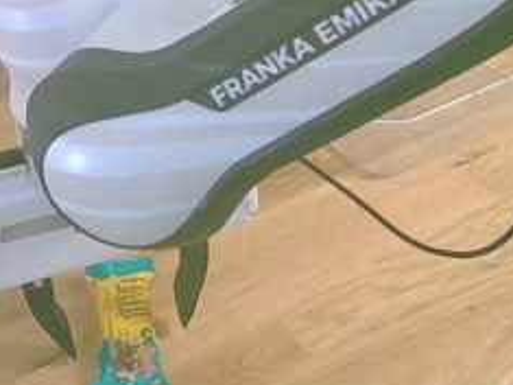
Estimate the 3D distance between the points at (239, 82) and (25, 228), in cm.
26.5
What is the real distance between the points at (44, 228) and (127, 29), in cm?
20.7
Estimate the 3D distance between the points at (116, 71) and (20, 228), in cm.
22.7
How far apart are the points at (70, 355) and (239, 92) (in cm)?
36.8
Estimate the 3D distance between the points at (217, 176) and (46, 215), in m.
0.222
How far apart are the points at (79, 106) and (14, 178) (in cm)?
19.5
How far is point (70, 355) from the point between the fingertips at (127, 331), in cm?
4.6
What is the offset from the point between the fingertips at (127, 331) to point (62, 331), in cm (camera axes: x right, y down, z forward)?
-4.6, -0.8, -3.4
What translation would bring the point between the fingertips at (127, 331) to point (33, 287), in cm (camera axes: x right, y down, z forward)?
-6.2, -4.4, -6.5
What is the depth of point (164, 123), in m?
0.330
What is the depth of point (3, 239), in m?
0.540
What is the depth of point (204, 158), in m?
0.332
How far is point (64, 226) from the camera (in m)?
0.543
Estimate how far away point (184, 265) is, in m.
0.599
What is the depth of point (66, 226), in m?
0.543
